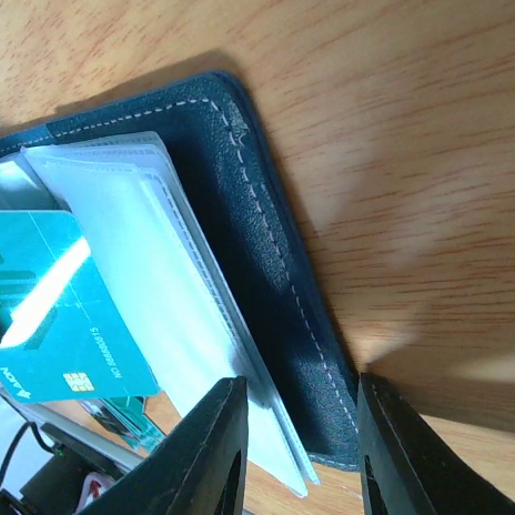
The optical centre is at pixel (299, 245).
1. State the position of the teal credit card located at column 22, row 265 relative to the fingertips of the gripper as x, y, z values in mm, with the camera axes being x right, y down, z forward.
(-79, -28, 27)
